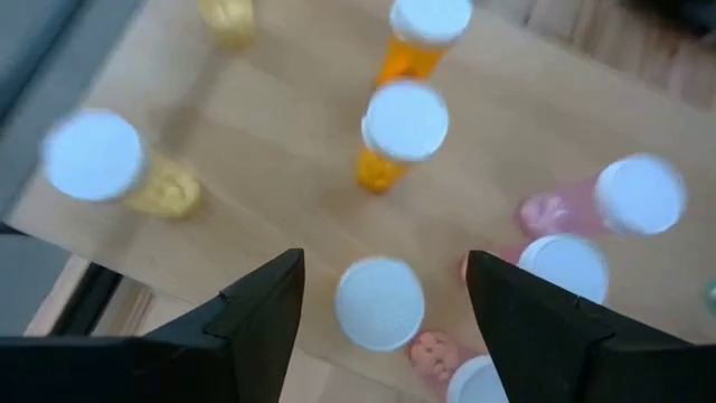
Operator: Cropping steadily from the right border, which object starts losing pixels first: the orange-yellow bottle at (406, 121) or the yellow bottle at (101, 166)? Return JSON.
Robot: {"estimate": "the orange-yellow bottle"}
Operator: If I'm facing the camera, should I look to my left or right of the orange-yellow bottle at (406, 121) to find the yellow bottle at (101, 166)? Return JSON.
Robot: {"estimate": "right"}
